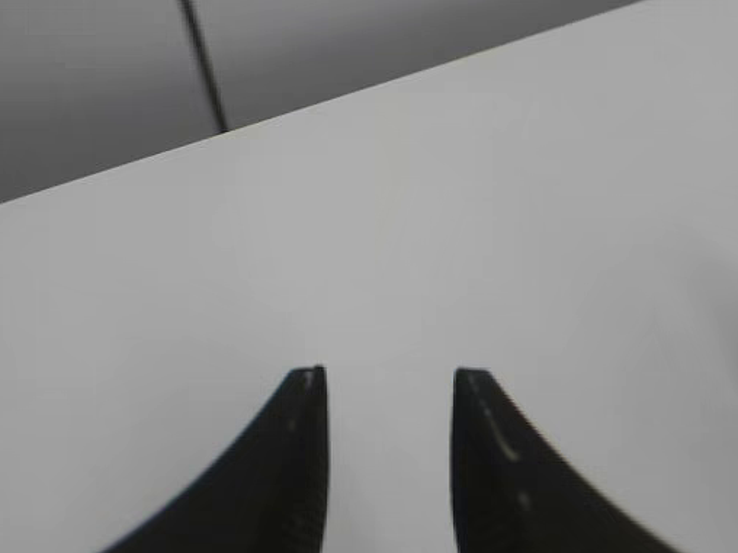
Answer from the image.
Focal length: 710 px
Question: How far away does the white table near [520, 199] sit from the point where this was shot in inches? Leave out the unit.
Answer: 16.3

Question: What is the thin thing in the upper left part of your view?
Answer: It is a dark, narrow line running across the grey area past the edge of the pale surface.

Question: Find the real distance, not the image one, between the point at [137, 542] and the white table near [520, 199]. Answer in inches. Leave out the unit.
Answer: 14.4

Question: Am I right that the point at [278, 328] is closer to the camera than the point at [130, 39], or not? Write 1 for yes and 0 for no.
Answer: 1

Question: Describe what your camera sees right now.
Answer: Two dark gripper fingers reach in from the bottom over a plain, empty, pale grey surface, with a darker grey area beyond its edge.

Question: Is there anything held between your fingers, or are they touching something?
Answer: Nothing is between my fingers, and they don't appear to be touching anything.

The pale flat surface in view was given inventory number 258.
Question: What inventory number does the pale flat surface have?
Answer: Number 258

